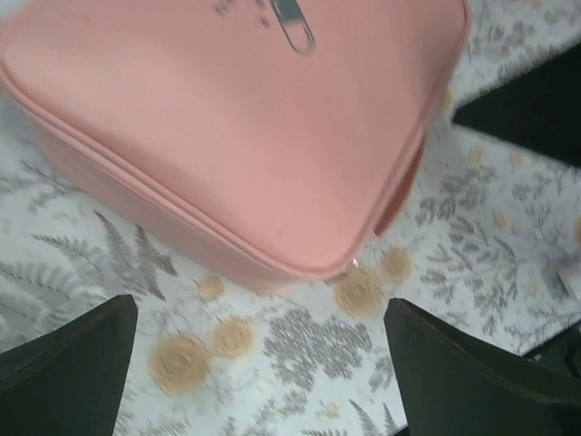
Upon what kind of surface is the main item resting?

It rests on a whitish surface printed with grey foliage and tan round motifs.

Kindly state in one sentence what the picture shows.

The picture shows a pink zippered pouch or case resting on a light, botanically patterned surface, with dark gripper parts at the edges of the view.

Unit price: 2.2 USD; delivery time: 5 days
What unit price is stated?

2.2 USD

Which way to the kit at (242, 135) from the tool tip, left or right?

Left

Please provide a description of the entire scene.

A pink, soft-looking case with piped edges and a zip pull lies on a pale surface patterned with grey leaf sprigs and tan circles. Dark, blurred shapes, which appear to be parts of a gripper, intrude from the lower edge and the right side of the view.

